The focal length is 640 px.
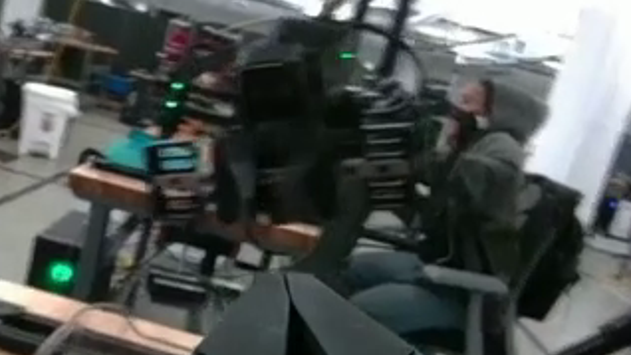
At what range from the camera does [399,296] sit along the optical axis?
2017 mm

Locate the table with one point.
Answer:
[114,189]

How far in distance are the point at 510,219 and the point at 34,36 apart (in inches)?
178.91

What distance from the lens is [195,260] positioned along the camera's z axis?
9.392ft

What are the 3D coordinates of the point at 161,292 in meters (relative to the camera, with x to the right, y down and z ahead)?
(-0.667, 0.497, 2.711)

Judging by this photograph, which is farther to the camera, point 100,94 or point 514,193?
point 100,94

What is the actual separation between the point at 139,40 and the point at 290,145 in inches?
206.95

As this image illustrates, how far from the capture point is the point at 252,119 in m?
0.45

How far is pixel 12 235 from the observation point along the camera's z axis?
11.467 feet

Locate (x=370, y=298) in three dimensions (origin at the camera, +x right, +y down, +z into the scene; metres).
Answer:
(0.159, 0.369, 1.993)

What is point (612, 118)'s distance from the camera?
16.796ft

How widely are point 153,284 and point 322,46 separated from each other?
239.4 cm

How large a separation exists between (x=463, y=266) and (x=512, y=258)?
0.525 feet

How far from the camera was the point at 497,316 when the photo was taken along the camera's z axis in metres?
2.07

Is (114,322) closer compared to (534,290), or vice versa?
(114,322)

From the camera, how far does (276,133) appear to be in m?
0.45

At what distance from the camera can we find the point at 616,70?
505.9cm

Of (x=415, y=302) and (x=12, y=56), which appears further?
(x=12, y=56)
